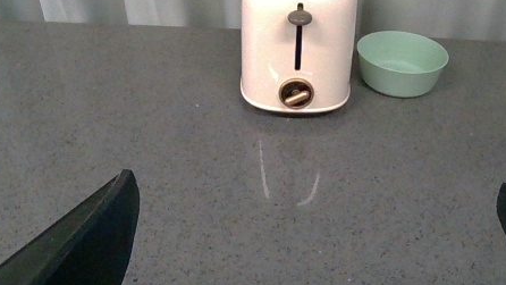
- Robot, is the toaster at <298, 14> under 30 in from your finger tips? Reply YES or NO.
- YES
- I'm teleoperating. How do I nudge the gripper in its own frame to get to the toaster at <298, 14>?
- 0.6 in right, 3.4 in down, 13.8 in forward
